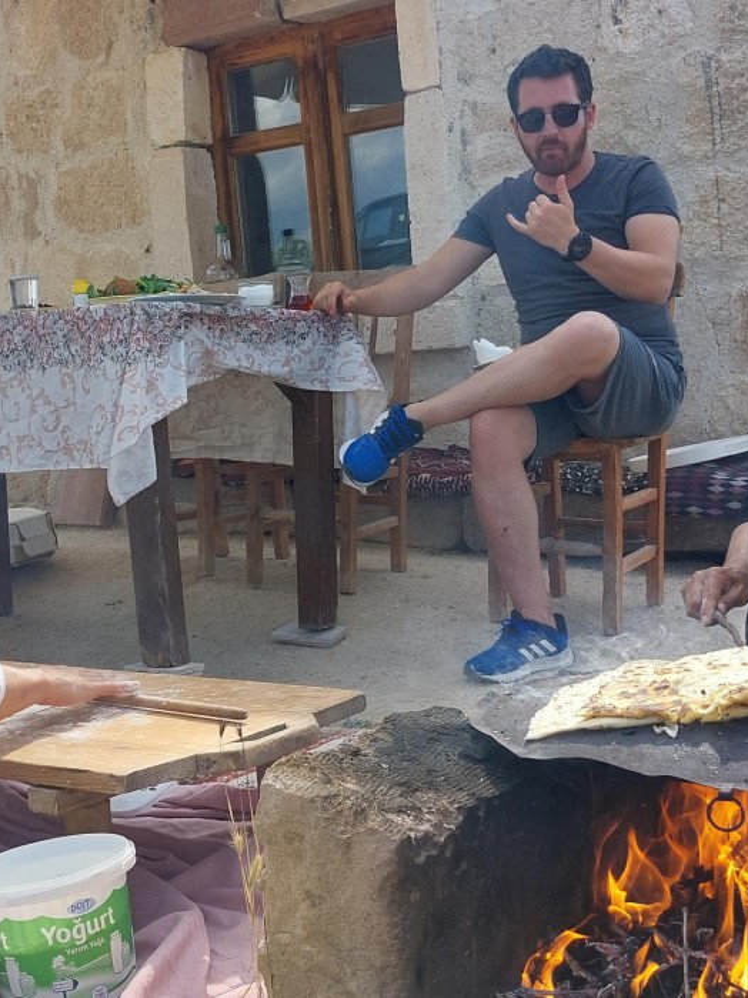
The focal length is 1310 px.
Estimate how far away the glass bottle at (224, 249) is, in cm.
567.6
